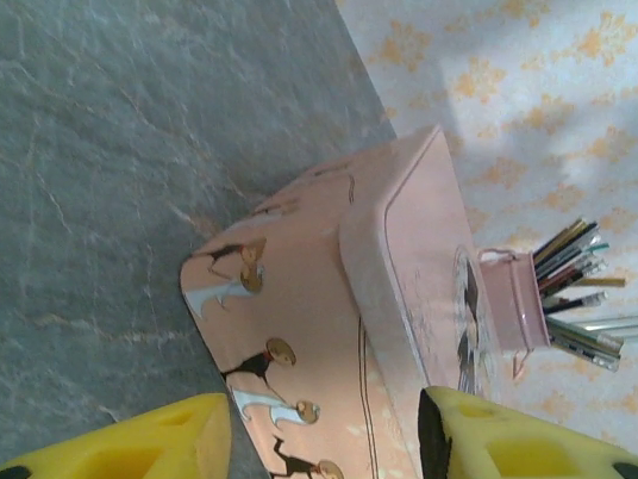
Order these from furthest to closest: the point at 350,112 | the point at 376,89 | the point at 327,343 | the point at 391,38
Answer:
the point at 376,89, the point at 391,38, the point at 350,112, the point at 327,343

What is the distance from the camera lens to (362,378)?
163 millimetres

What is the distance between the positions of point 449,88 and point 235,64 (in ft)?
1.09

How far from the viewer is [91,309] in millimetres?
146

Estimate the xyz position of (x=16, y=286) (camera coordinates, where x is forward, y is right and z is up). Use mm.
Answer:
(127, -82, -13)

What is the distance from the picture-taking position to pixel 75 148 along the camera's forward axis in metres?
0.15

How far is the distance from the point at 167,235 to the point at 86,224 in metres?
0.04

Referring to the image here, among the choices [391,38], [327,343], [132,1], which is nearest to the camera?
[327,343]

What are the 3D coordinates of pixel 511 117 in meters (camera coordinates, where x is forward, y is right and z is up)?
(0.535, 0.222, 0.141)

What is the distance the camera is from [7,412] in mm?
119

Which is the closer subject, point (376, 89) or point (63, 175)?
point (63, 175)

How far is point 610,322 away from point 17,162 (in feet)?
3.03

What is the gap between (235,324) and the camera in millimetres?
177

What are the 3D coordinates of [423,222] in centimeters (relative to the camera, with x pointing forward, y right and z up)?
(19.4, 4.3, 0.7)

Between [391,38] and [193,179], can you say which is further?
[391,38]

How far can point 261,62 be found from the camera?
27.6cm

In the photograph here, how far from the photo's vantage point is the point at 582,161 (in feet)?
1.87

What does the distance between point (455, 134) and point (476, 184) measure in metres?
0.09

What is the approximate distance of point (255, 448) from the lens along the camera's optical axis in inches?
8.03

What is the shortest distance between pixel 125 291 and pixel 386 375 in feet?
0.30

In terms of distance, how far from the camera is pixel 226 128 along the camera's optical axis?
0.759 ft

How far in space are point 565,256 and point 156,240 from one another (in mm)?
357

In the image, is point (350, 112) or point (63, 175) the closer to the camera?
point (63, 175)
